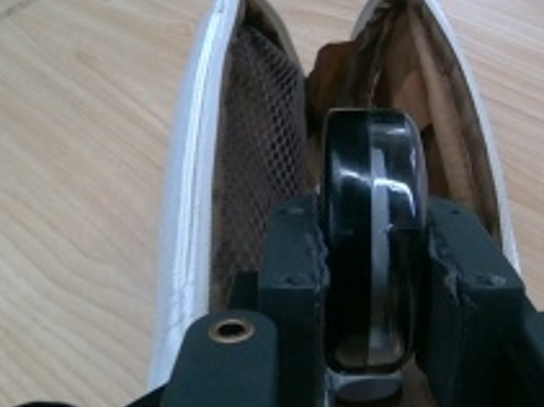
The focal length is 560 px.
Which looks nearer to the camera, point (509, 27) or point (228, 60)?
point (228, 60)

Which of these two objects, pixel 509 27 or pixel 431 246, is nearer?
pixel 431 246

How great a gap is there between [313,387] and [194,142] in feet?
0.300

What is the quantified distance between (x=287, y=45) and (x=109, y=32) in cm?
19.3

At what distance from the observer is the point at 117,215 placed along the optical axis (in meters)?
0.292

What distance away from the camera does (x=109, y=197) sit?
0.984 feet

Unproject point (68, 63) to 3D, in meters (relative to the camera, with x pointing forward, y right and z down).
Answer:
(0.380, -0.132, -0.092)

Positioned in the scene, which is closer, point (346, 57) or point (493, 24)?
point (346, 57)

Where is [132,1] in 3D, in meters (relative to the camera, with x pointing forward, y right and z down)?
(0.417, -0.100, -0.147)

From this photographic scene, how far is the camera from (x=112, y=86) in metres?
0.358

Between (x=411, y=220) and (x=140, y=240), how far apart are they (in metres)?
0.209

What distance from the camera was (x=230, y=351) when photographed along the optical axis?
6.7 centimetres

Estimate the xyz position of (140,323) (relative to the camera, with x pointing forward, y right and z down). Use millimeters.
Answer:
(251, -57, 53)

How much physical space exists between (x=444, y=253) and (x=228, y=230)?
7.4cm

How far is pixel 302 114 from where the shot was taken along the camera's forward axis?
243 mm

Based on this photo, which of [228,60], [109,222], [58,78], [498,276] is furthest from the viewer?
[58,78]

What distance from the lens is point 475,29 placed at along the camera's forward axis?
34.9 centimetres

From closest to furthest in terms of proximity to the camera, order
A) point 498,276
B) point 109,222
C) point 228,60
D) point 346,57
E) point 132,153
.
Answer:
point 498,276, point 228,60, point 346,57, point 109,222, point 132,153

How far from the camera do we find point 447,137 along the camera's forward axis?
0.534 feet

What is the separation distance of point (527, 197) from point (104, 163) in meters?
0.222

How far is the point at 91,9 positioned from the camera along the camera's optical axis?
41.8cm

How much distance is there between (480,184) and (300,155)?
3.75 inches

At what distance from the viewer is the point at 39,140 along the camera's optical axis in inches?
13.19
